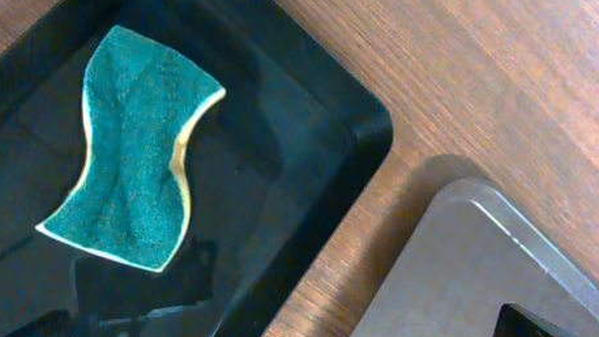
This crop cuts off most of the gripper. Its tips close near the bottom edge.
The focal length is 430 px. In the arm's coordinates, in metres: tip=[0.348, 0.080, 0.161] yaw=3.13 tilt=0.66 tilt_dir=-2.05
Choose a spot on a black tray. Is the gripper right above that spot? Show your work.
Black tray: pixel (300, 115)
Spot straight below the gripper: (193, 268)
Error right in the picture: about 0.069 m
Error up in the picture: about 0.101 m
Picture right, in the arm's axes = (cos(yaw), sin(yaw)) = (cos(3.13), sin(3.13)) = (-1.000, 0.012)
Picture up, in the arm's axes = (-sin(yaw), cos(yaw)) = (-0.012, -1.000)
Move = error right * picture right + error up * picture up = 0.069 * (-1.000, 0.012) + 0.101 * (-0.012, -1.000) = (-0.070, -0.100) m
New position = tip + move = (0.348, 0.080) + (-0.070, -0.100) = (0.278, -0.020) m
Length of the move = sqrt((-0.070)^2 + (-0.100)^2) = 0.122 m
Lined up (within 0.02 m)? 0.122 >= 0.02, so no
